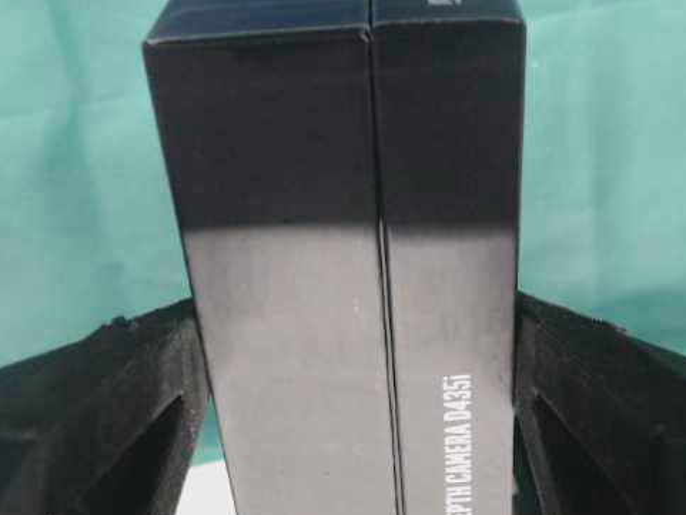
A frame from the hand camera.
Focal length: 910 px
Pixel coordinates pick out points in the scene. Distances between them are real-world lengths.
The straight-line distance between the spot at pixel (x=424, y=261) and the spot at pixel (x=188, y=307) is 4 cm.
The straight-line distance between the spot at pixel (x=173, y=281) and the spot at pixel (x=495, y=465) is 36 cm.
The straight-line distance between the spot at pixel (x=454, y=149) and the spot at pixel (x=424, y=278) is 2 cm.
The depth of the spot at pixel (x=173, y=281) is 49 cm.
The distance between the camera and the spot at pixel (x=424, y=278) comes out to 14 cm.
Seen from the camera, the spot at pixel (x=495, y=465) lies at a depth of 16 cm.
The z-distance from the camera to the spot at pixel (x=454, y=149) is 13 cm.
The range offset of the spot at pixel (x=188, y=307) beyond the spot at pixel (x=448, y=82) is 3 cm.
